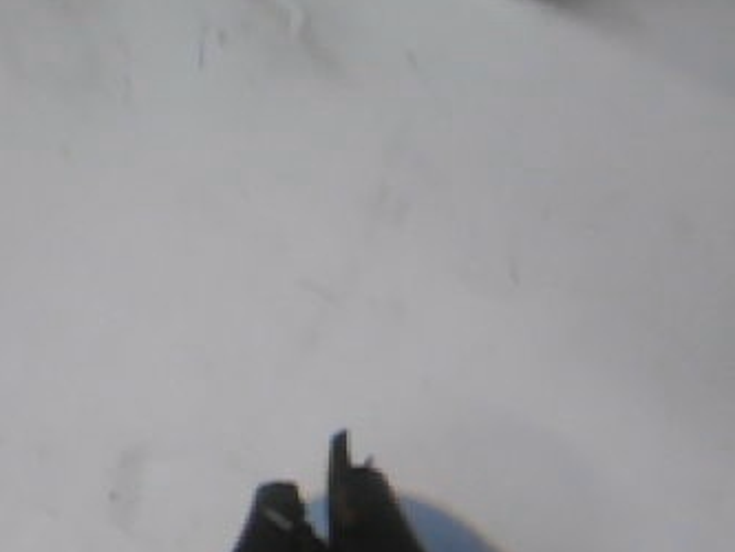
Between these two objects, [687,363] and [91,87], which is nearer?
[687,363]

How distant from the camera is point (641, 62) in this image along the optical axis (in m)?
0.24

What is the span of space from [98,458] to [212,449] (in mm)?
23

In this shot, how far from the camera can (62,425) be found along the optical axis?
0.717 ft

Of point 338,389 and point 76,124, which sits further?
point 76,124

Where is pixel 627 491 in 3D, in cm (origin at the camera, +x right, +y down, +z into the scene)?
(4.9, 4.1, 21.1)

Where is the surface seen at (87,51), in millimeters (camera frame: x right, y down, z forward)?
(-64, -52, 247)

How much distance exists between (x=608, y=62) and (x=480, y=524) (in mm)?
103

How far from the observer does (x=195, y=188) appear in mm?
235

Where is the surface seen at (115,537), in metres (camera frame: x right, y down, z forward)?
(-0.049, 0.051, 0.211)

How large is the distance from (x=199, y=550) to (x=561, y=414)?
7.6 centimetres

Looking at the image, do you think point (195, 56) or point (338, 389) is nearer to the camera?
point (338, 389)

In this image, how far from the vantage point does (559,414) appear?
0.22 m

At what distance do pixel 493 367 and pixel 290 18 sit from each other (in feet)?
0.30

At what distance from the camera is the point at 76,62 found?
24.6cm

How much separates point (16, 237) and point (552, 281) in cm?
11.5

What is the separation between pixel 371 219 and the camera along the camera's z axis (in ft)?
0.76

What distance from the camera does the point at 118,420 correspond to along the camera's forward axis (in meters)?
0.22

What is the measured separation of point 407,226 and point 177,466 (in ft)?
0.23

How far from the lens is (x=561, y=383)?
0.717 ft

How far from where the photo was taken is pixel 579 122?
0.775 feet
